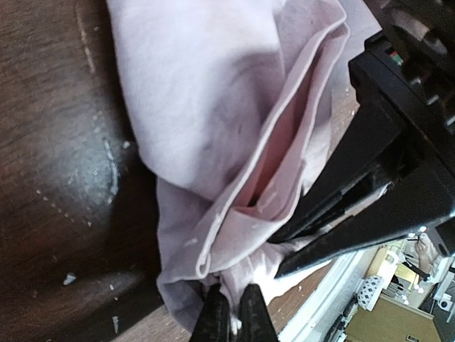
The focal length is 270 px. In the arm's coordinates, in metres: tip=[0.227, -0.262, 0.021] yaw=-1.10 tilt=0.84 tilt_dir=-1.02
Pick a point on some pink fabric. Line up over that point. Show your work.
Pink fabric: pixel (229, 42)
Going straight down, the gripper lands at: (205, 274)
Offset right in the image: about 0.006 m
Offset up in the image: about 0.087 m
Image right, in the arm's axes = (cos(yaw), sin(yaw)) = (cos(-1.10), sin(-1.10)) = (0.454, -0.891)
Image up, in the arm's axes = (-sin(yaw), cos(yaw)) = (0.891, 0.454)
Move = offset right * image right + offset up * image up = 0.006 * (0.454, -0.891) + 0.087 * (0.891, 0.454) = (0.080, 0.034) m
Goal = tip + move = (0.227, -0.262) + (0.080, 0.034) = (0.307, -0.228) m
Length of the move = sqrt(0.080^2 + 0.034^2) = 0.087 m
Lined up already (within 0.02 m)? 0.087 >= 0.02, so no
